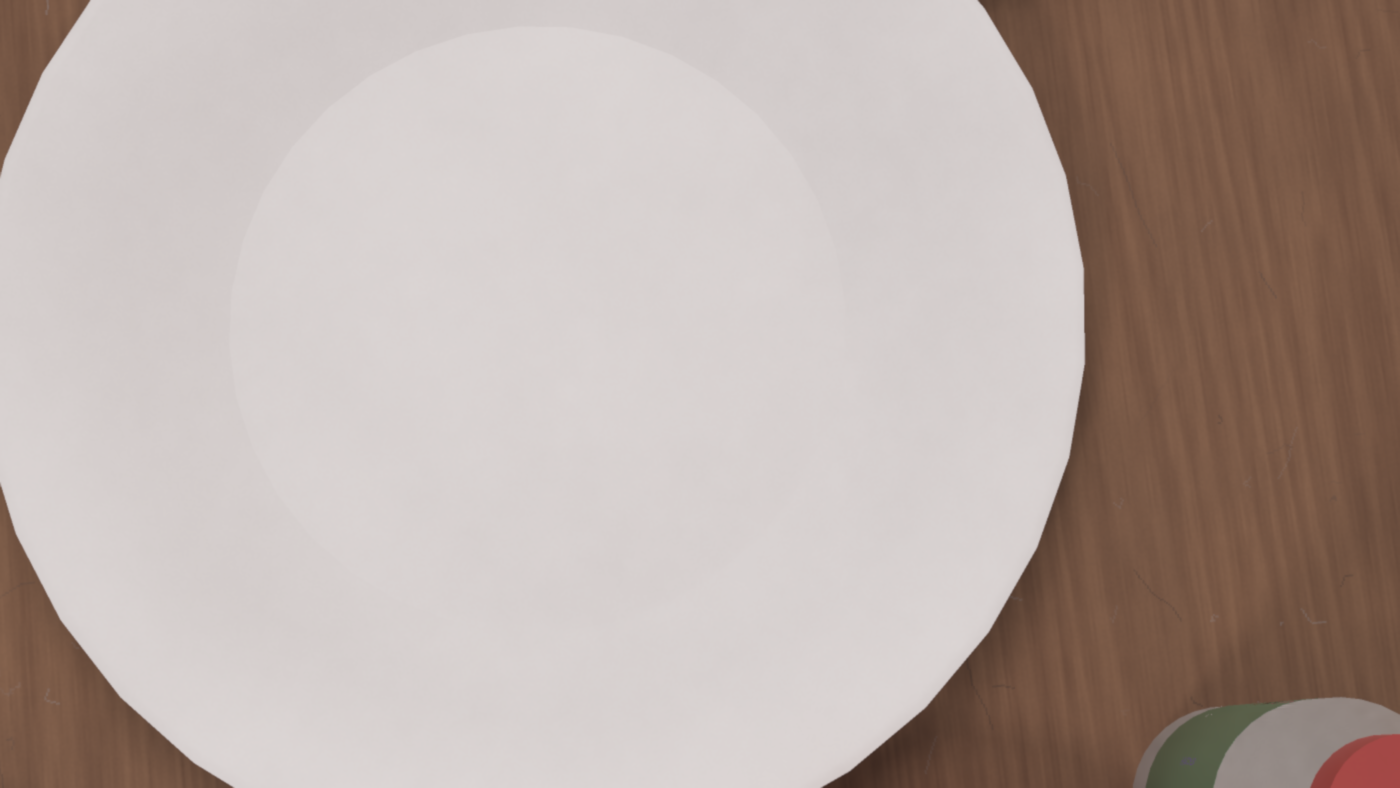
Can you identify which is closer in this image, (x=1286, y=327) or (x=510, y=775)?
(x=510, y=775)

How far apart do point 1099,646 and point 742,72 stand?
0.16 m

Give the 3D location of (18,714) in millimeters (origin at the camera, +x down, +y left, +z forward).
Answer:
(75, 159, 541)

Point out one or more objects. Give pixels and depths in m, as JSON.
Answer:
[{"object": "plate", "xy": [534, 377], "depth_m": 0.550}]

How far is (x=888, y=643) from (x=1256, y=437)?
105mm

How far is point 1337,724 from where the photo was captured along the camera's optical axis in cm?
43.7

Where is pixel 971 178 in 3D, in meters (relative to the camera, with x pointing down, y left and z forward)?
(-0.051, -0.064, 0.546)

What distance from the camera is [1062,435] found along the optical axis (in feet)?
1.74

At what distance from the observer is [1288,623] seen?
21.56 inches

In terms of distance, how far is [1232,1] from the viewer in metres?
0.57

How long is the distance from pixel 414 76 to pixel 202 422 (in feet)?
0.32

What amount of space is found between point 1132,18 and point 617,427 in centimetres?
16.2

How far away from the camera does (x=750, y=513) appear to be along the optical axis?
1.791 ft

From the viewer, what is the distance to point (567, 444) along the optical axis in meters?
0.55

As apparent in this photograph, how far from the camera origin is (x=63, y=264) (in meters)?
0.54

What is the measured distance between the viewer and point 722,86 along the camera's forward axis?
0.56 meters
